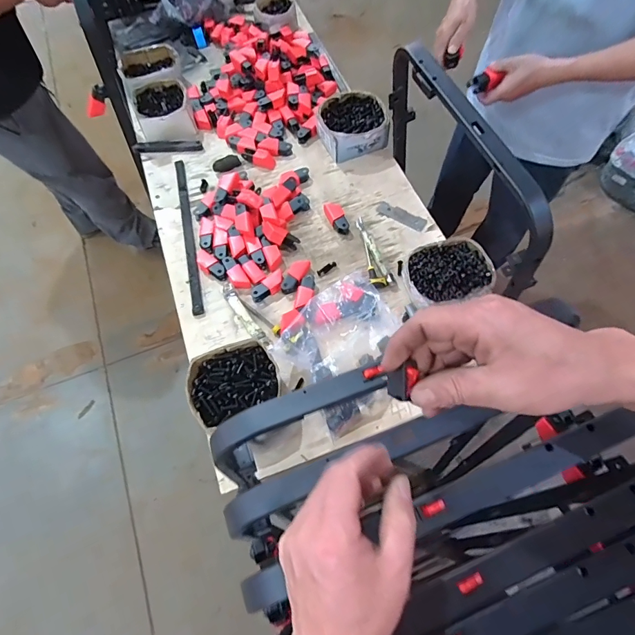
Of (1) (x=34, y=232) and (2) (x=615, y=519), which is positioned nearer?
(2) (x=615, y=519)

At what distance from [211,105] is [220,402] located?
83.9 cm

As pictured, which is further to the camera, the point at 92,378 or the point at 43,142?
the point at 92,378

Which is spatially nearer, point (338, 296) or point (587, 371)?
point (587, 371)

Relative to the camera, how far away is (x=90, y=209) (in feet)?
5.004

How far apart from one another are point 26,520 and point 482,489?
1427 mm

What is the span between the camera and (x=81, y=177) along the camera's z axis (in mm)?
1427

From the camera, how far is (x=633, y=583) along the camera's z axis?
1.147 ft

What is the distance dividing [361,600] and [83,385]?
1566mm

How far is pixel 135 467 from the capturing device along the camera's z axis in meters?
1.406

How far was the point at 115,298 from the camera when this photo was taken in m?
1.711

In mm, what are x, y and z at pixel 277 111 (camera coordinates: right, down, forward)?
(-106, -548, 1064)

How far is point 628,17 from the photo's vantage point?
73.9 cm

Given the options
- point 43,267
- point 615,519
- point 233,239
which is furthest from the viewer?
point 43,267

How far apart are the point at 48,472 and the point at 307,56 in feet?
5.173

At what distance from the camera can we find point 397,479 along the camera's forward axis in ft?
1.050

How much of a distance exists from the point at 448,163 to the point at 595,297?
0.851 meters

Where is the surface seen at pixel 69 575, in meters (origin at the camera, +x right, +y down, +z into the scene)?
(-0.779, 0.810, 1.260)

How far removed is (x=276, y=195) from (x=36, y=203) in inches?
64.27

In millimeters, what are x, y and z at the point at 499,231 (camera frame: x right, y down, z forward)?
(573, -269, 1262)

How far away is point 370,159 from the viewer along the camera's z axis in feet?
3.335

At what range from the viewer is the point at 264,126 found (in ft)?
3.440

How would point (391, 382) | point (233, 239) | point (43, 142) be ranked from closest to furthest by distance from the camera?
point (391, 382), point (233, 239), point (43, 142)
